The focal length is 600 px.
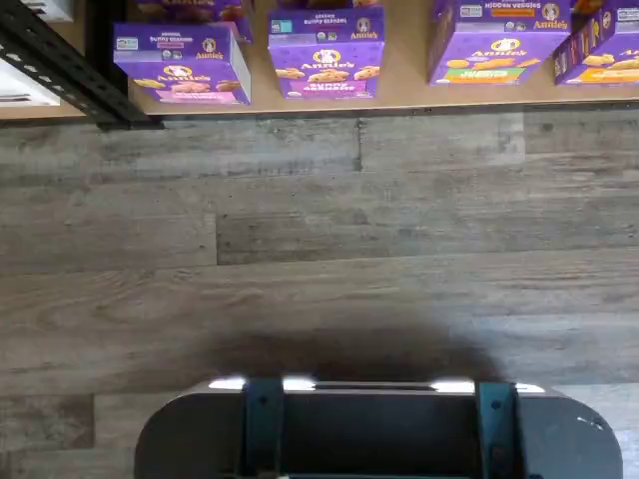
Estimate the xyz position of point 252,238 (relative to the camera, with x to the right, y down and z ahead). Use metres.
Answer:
(-0.123, -0.020, 0.969)

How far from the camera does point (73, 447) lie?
0.952m

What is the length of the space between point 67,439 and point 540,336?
29.92 inches

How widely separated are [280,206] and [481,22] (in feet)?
1.364

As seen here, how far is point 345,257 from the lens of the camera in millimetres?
963

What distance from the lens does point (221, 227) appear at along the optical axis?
972 millimetres

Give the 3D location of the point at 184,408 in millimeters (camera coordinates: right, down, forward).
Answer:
(-143, 157, 600)

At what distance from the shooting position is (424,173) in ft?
3.186

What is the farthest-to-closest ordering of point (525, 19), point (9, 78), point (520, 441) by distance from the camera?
point (9, 78) > point (525, 19) > point (520, 441)

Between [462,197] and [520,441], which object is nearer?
[520,441]

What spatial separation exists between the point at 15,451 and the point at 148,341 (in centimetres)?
26.8

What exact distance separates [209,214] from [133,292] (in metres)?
0.175

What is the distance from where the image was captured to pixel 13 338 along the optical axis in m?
0.966

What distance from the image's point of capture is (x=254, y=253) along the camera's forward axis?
967 millimetres

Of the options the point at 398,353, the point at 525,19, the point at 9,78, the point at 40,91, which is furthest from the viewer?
the point at 398,353

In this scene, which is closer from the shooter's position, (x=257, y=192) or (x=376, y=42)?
(x=376, y=42)

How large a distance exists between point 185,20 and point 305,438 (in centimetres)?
57.8

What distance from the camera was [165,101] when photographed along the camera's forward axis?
886 mm

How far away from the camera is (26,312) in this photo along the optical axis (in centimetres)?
96.9

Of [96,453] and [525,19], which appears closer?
[525,19]

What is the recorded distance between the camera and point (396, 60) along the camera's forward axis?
91.4cm

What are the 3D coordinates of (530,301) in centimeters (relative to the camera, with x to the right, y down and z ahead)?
(31.9, 8.1, 95.2)

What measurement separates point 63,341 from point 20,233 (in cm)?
19.0
